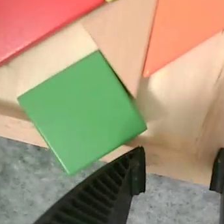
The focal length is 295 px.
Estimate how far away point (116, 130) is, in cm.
11.5
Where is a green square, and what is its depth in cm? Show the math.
Position in the image: (82, 111)
Opposite edges: (59, 72), (108, 153)
Apparent size = √((108 − 59)² + (153 − 72)²) = 95 px
Actual size ≈ 3.6 cm
Depth = focal length × actual size ÷ apparent size = 295 × 3.6 ÷ 95 = 11.2 cm
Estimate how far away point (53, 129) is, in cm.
11.4
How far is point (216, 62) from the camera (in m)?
0.120
